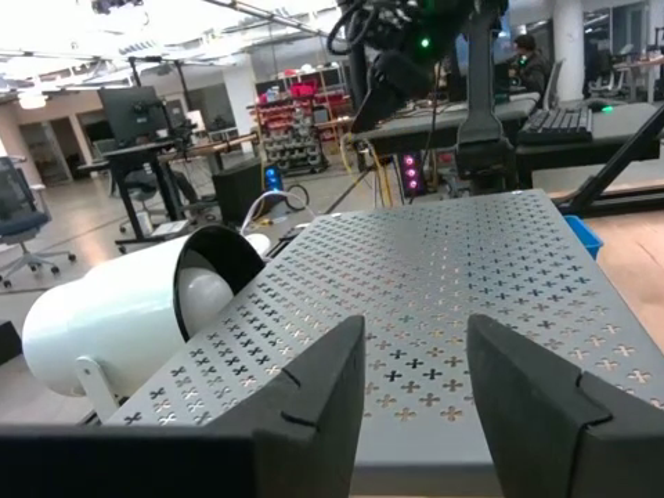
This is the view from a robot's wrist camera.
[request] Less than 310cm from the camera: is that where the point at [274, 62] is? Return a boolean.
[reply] False
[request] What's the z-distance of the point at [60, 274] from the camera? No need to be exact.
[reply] 413cm
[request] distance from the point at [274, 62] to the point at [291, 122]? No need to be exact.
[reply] 64cm
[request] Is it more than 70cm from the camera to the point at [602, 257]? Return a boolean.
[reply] False
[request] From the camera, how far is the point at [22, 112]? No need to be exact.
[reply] 528cm
